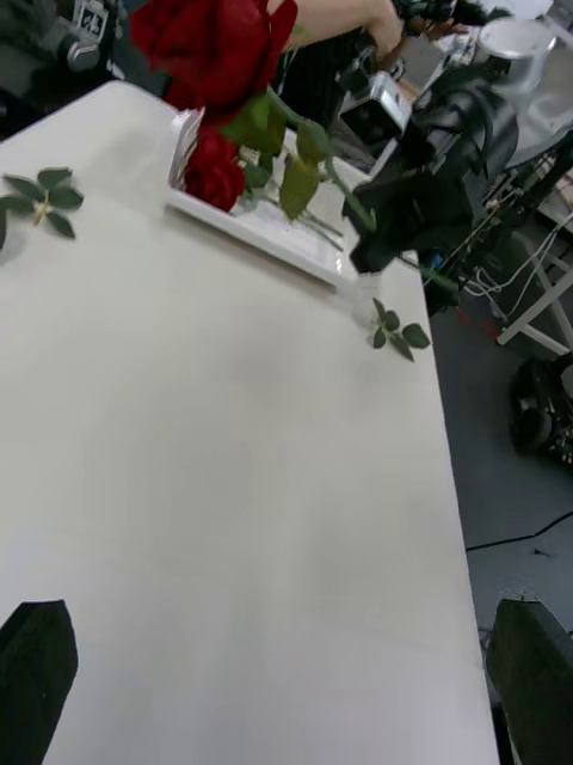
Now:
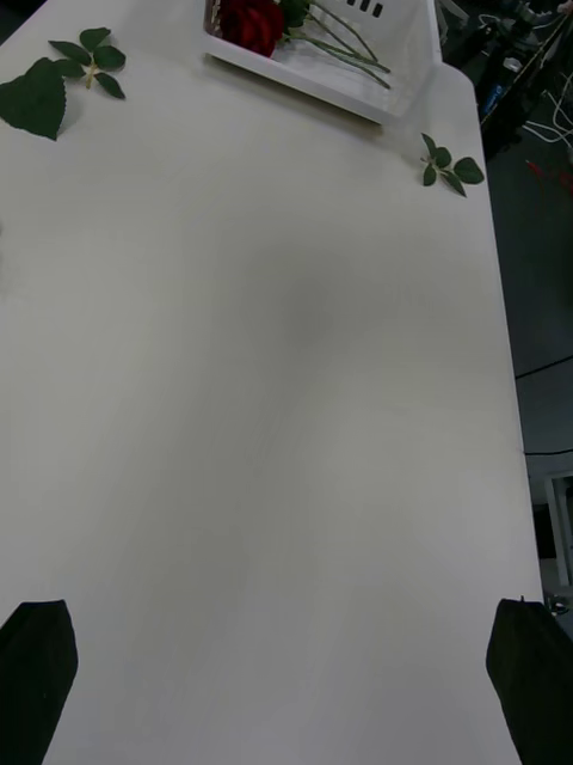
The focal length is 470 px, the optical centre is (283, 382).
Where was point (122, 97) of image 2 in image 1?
[71, 236]
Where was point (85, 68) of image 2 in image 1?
[36, 205]
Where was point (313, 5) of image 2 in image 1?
[276, 171]
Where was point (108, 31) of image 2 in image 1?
[69, 172]
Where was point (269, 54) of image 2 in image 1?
[228, 209]
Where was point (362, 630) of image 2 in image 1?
out of view
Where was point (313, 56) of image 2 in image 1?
[272, 216]
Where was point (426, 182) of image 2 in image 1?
[376, 344]
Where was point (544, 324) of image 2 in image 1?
[478, 465]
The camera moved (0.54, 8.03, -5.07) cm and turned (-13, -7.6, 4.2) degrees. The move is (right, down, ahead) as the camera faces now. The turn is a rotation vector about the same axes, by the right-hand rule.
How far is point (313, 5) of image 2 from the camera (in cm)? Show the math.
Match in image 1: (276, 171)
Lens distortion: too large to triangulate
Estimated depth ≈ 82.4 cm
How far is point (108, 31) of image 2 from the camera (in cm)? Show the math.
Match in image 1: (69, 172)
Lens distortion: too large to triangulate
Estimated depth ≈ 64.9 cm
